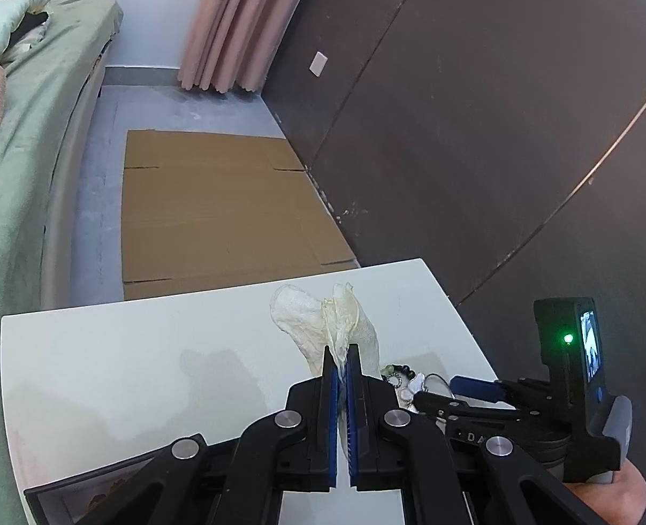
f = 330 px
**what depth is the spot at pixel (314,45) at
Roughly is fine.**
1.17 m

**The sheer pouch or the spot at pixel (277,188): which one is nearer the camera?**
the sheer pouch

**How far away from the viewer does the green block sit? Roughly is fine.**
no green block visible

